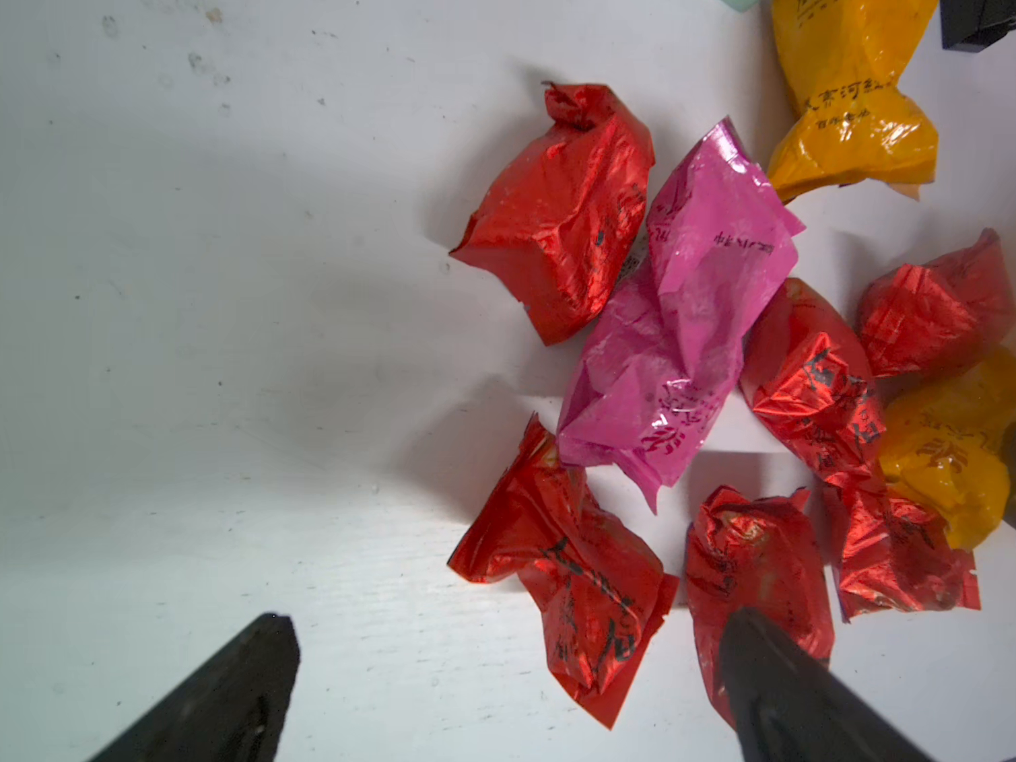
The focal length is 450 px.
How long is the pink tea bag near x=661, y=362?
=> about 11.4 cm
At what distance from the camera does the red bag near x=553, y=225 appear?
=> about 14.1 cm
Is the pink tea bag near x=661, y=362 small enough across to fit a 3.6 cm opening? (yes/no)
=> no
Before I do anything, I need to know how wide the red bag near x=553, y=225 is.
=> about 5.3 cm
